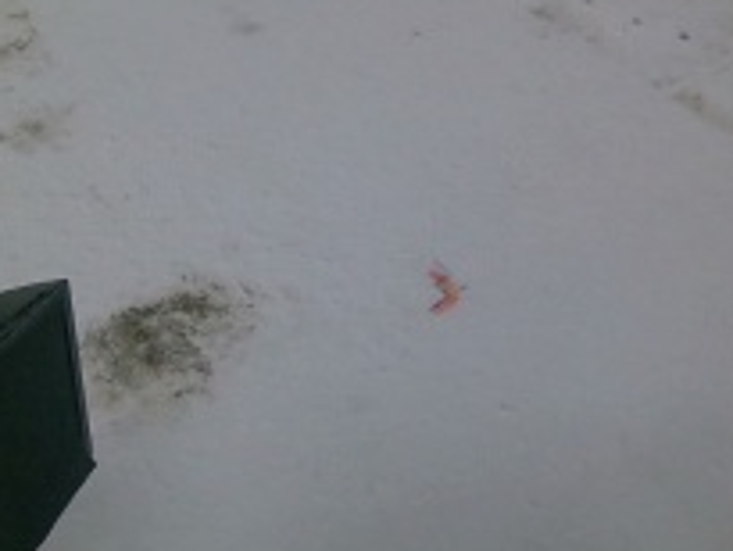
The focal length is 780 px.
pixel column 591, row 288 depth value: 15.4cm
the small red fleck @ column 445, row 295 distance from viewpoint: 15.3cm
pixel column 227, row 370 camera range: 14.0cm
camera range to pixel column 69, row 534: 11.9cm
depth to pixel column 366, row 320: 14.9cm
farther object (pixel column 448, row 152 | pixel column 219, row 270): pixel column 448, row 152
distance between pixel column 366, row 320 and the small red fleck @ column 445, row 295: 1.7cm
